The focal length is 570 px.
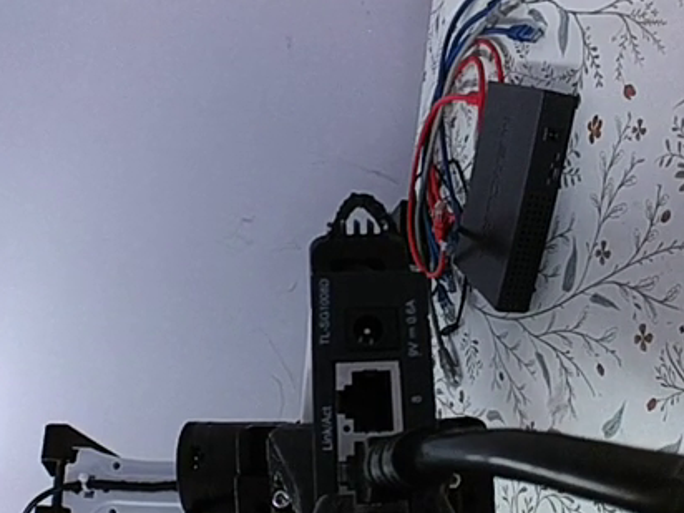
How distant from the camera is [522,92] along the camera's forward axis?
374 mm

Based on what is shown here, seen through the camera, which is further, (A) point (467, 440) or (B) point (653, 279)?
(B) point (653, 279)

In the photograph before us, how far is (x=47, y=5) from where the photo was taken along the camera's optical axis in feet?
2.125

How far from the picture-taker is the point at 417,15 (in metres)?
0.738

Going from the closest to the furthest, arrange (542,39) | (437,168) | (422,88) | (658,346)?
1. (658,346)
2. (542,39)
3. (437,168)
4. (422,88)

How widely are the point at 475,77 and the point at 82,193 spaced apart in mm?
520

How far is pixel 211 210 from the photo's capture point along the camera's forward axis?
738 millimetres

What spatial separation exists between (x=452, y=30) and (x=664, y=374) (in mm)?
403

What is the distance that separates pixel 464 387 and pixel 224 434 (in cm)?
26.6

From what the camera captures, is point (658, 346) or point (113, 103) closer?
point (658, 346)

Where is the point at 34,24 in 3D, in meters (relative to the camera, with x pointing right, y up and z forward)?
(-0.425, 0.308, 0.649)

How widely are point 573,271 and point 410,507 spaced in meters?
0.292

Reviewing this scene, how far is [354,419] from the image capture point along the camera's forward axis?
11.2 centimetres

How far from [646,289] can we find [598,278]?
0.045 m

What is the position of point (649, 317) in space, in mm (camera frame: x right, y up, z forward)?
(159, -34, 263)

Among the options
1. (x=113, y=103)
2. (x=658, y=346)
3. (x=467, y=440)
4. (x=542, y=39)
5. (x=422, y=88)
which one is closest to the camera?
(x=467, y=440)

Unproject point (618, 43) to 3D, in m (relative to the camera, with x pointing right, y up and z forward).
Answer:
(0.167, 0.128, 0.298)

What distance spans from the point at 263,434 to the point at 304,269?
55.6 centimetres

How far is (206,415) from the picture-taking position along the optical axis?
0.785m

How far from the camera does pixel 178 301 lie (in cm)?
75.1

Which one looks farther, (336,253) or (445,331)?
(445,331)

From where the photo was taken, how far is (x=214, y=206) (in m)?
0.738

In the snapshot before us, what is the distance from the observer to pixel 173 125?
0.710 m
